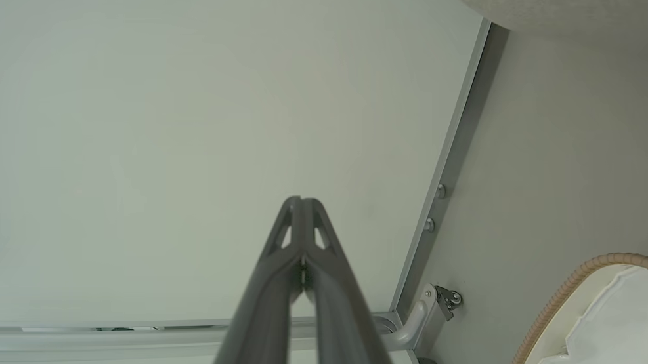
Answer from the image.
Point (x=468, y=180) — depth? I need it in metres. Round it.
0.76 metres
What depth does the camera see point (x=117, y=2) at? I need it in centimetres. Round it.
47 centimetres
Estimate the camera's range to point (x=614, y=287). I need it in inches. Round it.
14 inches
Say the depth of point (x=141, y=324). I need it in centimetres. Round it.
81 centimetres
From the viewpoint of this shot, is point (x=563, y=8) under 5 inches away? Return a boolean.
false
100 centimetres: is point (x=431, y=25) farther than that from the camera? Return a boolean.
false
